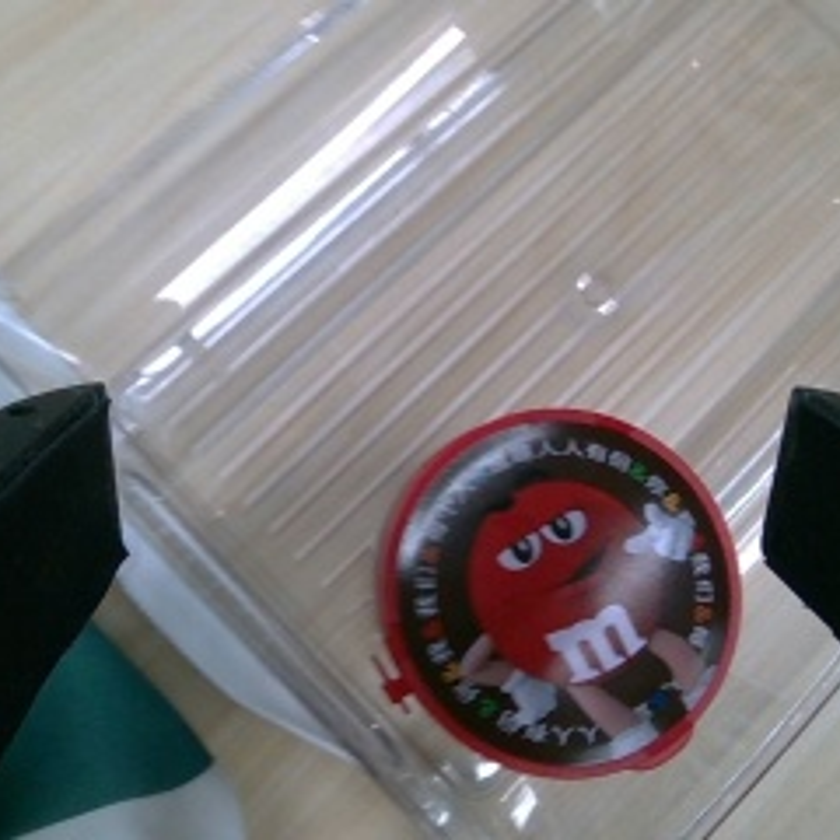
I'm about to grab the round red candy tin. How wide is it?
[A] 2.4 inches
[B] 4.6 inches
A

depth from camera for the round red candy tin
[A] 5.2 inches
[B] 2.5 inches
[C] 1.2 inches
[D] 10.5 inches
A

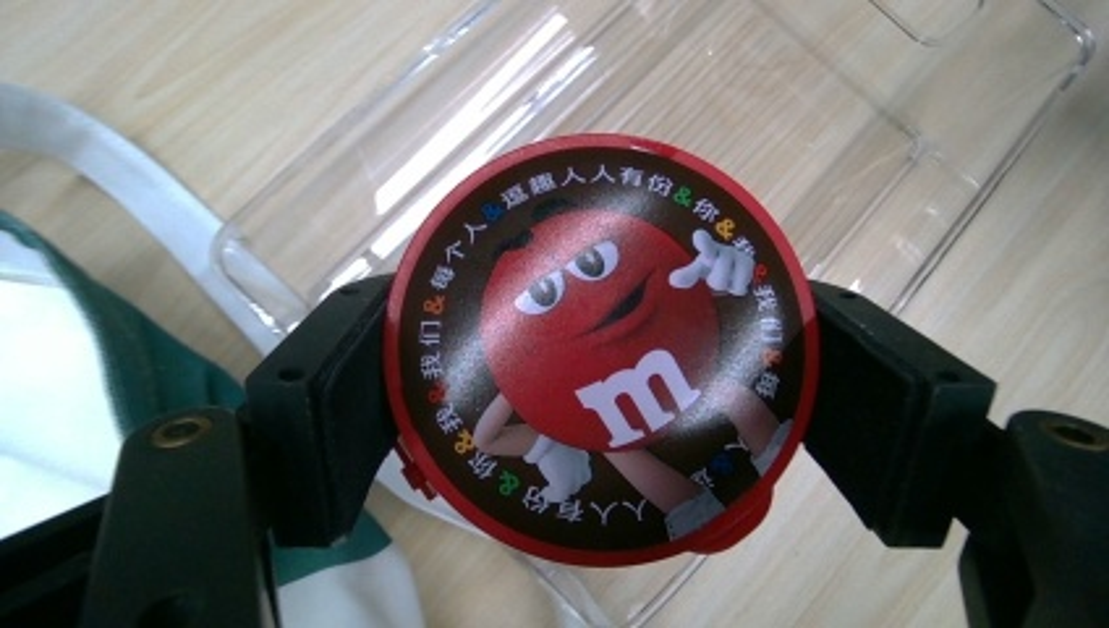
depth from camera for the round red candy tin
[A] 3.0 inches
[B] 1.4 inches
A

